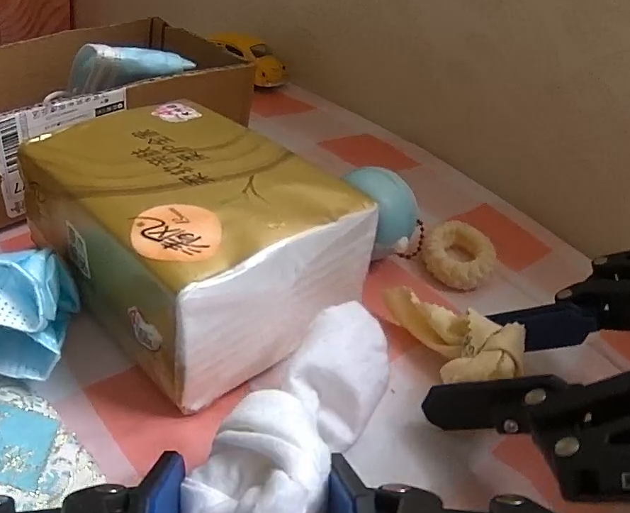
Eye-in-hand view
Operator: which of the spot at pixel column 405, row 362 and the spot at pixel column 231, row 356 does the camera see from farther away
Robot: the spot at pixel column 405, row 362
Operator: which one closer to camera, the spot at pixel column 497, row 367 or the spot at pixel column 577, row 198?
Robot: the spot at pixel column 497, row 367
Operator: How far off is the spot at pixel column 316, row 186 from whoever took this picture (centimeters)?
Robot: 20.1 centimetres
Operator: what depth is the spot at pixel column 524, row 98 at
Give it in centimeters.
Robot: 33.4 centimetres
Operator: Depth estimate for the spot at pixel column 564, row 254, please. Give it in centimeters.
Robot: 31.5 centimetres
